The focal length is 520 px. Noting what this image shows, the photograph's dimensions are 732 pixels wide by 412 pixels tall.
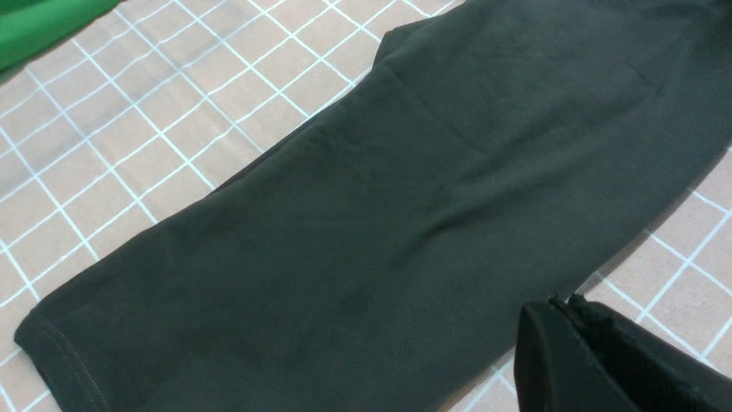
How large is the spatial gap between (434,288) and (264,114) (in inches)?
7.90

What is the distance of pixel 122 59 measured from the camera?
46.7 centimetres

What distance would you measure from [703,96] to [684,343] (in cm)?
18.7

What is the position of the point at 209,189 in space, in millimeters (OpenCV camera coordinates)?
(-121, -17, 397)

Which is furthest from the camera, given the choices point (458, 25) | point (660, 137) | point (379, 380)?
point (458, 25)

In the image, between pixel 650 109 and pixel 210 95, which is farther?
pixel 210 95

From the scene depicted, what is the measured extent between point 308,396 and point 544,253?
6.98 inches

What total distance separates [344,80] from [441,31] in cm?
8.7

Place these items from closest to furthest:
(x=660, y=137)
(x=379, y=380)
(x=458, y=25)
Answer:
1. (x=379, y=380)
2. (x=660, y=137)
3. (x=458, y=25)

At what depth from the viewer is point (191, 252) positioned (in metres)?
0.369

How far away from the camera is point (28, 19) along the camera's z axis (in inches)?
18.06

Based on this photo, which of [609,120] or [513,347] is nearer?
[513,347]

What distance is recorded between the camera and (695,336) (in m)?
0.313

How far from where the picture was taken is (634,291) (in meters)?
0.328

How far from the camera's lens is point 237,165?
1.325ft

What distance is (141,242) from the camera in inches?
14.92

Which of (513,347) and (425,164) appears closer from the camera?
(513,347)

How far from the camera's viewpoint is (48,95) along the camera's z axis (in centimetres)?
45.7

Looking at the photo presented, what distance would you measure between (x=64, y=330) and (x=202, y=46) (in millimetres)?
260

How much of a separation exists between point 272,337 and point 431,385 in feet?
0.347

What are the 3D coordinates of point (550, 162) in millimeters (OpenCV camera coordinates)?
(130, -35, 367)

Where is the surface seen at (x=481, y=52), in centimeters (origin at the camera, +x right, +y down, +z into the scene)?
(9.1, -12.6, 41.2)

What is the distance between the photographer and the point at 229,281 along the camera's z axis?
35.5 centimetres
